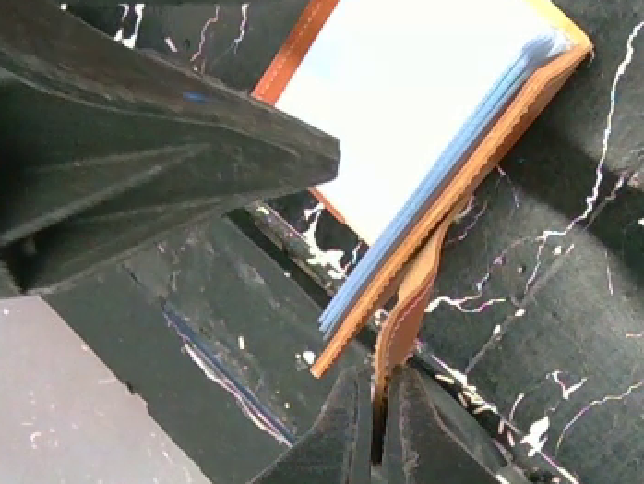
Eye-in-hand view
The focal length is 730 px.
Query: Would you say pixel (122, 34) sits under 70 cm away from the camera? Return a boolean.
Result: true
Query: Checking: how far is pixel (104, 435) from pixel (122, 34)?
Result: 20.6 cm
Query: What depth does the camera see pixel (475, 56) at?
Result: 23.2 cm
